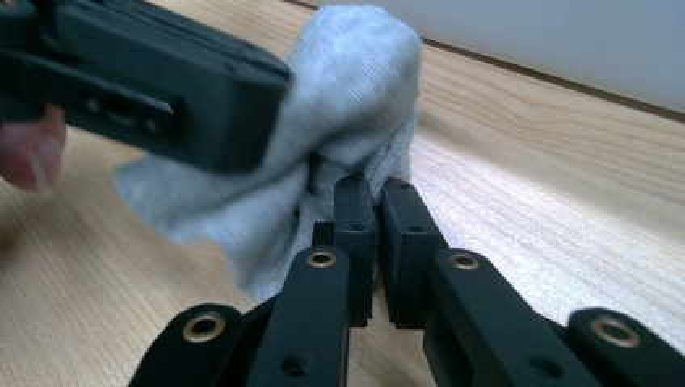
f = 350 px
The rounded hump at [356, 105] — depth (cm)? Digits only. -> 7.5
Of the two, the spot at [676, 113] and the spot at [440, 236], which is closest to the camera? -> spot at [440, 236]
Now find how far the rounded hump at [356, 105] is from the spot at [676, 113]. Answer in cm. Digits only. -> 11.5
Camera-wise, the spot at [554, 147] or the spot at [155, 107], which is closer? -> spot at [155, 107]
